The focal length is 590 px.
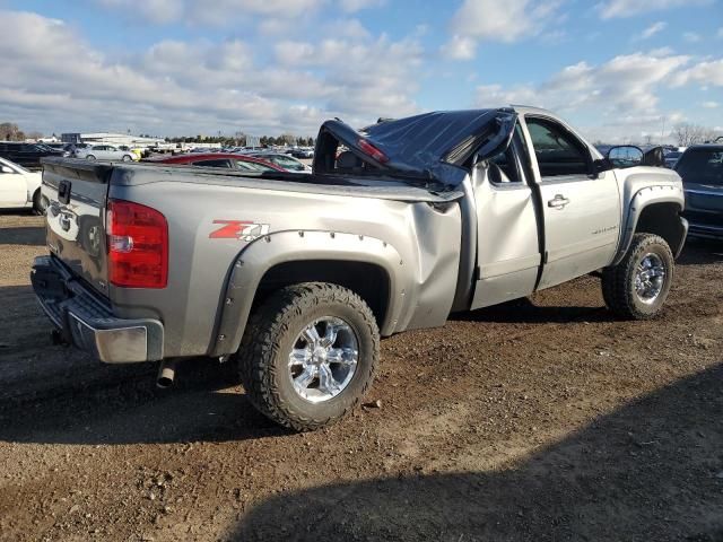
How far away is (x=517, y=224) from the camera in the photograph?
4.28m

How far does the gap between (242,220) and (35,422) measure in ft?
6.21

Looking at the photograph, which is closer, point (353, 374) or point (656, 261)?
point (353, 374)

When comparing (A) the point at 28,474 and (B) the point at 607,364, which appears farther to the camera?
(B) the point at 607,364

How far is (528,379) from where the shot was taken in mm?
4305

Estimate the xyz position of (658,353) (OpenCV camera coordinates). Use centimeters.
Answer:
(242, 68, 482)

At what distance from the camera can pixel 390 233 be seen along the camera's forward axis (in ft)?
11.5

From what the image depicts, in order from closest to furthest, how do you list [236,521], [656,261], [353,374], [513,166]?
[236,521] → [353,374] → [513,166] → [656,261]

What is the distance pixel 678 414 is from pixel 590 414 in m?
0.56

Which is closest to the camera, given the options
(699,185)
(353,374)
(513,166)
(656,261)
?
(353,374)

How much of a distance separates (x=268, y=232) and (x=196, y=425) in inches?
53.6

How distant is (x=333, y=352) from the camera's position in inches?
137

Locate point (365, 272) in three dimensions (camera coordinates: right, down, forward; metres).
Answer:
(0.02, 0.01, 3.67)

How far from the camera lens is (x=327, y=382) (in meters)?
3.50

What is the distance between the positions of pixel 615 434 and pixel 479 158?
197 cm

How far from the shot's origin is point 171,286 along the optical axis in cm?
288

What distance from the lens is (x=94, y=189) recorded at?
303 centimetres

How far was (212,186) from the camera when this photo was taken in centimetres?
292

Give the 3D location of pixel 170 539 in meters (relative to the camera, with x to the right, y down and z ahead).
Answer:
(-0.83, 1.16, 2.56)

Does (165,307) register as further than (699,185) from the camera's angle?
No

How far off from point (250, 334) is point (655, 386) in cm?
292

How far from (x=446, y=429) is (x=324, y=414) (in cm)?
75

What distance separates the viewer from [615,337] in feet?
17.2
